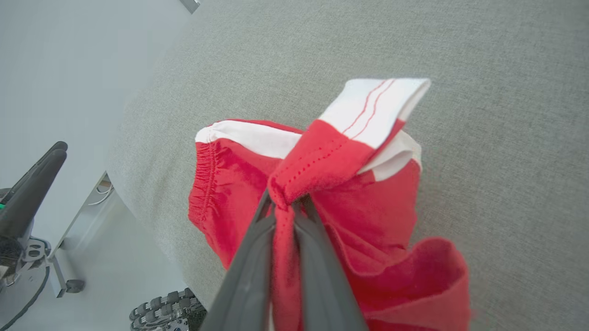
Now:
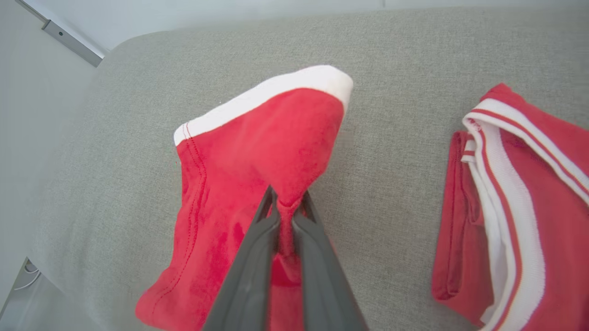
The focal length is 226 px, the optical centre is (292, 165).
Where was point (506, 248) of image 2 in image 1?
out of view
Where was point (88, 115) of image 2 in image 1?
[192, 51]
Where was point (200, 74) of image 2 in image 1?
[333, 20]
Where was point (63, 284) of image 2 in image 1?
[145, 215]
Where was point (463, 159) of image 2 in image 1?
out of view
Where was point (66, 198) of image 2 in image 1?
[160, 130]
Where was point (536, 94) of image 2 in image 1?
out of view
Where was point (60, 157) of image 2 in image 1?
[158, 89]
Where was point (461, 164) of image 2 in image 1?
out of view
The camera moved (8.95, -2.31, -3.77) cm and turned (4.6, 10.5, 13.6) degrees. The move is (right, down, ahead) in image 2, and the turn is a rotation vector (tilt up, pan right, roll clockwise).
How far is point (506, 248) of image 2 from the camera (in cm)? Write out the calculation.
In image 1: out of view, so can't triangulate
Depth by eye ≈ 12.3 cm
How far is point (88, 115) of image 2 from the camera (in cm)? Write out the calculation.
In image 1: (192, 51)
Lens distortion: too large to triangulate
Depth by eye ≈ 39.7 cm
